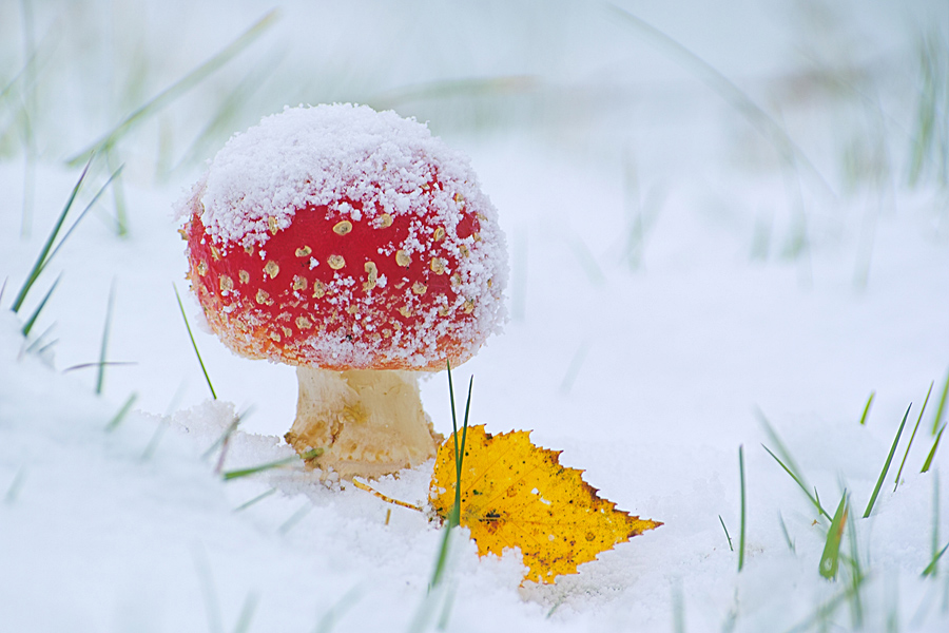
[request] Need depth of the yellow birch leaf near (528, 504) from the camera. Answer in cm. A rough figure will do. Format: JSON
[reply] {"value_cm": 18}
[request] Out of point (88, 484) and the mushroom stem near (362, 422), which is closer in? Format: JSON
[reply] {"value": "point (88, 484)"}
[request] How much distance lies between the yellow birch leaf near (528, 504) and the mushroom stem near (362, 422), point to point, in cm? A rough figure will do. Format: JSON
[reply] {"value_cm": 5}
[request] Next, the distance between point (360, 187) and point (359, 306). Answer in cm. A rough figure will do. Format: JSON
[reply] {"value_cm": 2}
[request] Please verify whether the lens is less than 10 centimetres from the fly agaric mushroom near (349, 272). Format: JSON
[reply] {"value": false}
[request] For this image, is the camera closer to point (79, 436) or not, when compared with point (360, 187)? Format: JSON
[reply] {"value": true}
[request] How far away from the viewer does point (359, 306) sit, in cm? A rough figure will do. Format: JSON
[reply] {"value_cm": 19}
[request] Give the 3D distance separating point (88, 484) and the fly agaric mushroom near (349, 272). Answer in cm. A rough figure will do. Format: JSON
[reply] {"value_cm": 6}
